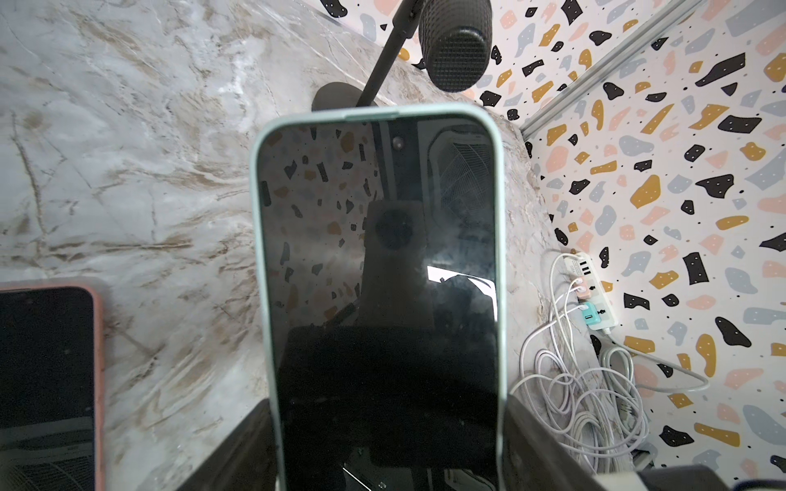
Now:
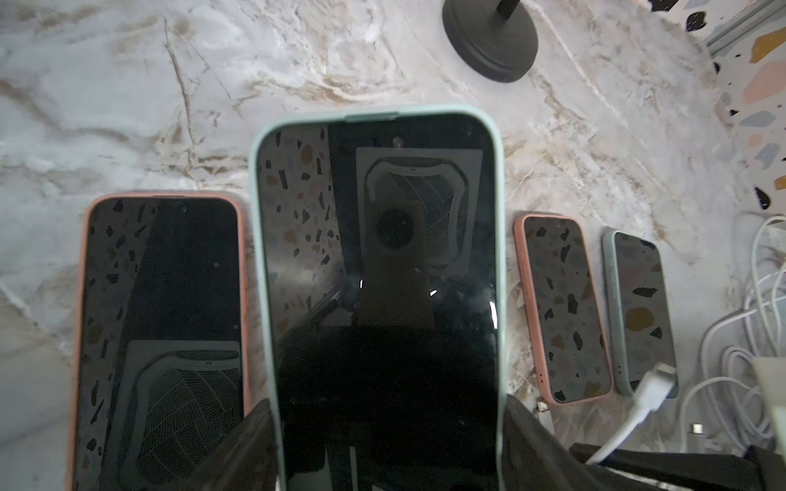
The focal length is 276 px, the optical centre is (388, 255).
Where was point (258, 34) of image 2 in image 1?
[125, 126]
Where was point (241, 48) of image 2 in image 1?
[104, 140]
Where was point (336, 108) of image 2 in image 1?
[207, 190]
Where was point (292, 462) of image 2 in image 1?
moved
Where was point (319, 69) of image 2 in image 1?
[190, 157]
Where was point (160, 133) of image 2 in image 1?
[3, 225]
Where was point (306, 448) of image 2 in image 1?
moved
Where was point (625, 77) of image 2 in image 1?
hidden
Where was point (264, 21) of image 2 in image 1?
[131, 115]
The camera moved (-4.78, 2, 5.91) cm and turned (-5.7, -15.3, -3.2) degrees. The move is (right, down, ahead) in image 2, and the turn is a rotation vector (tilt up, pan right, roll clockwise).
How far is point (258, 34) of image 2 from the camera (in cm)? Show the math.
Same point in image 1: (125, 126)
Lens distortion: small, but non-square pixels can throw off triangulation
Depth by eye ≈ 20.7 cm
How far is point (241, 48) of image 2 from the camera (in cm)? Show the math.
Same point in image 1: (104, 140)
Lens distortion: small, but non-square pixels can throw off triangulation
Depth by eye ≈ 20.0 cm
